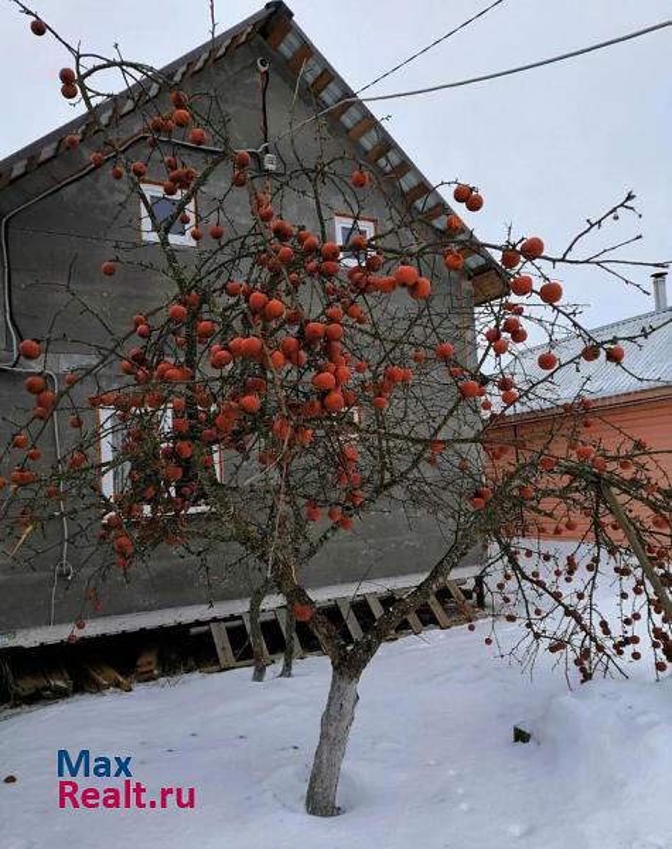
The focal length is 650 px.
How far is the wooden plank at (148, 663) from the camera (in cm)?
605.5
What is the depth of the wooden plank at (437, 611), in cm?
734.4
